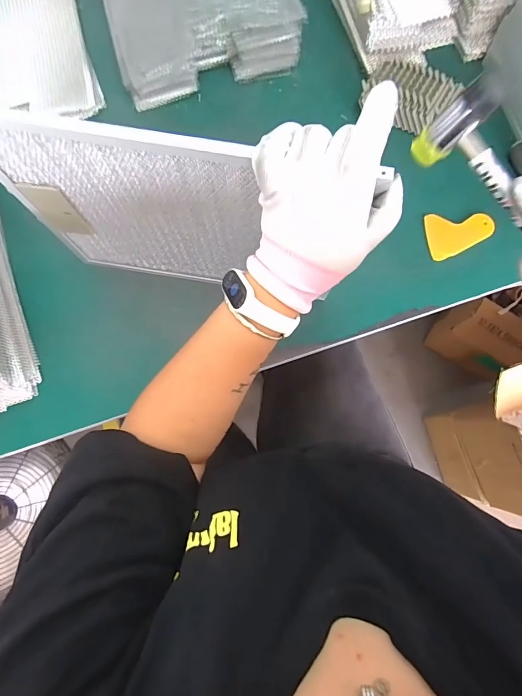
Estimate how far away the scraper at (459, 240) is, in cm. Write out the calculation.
Edges: (424, 231), (495, 230)
Physical size ≈ 10.3 cm
Apparent size = √((495 − 424)² + (231 − 230)²) = 71 px
Focal length ≈ 360 px
Distance from the camera = focal length × physical size ÷ apparent size = 360 × 10.3 ÷ 71 = 52.2 cm
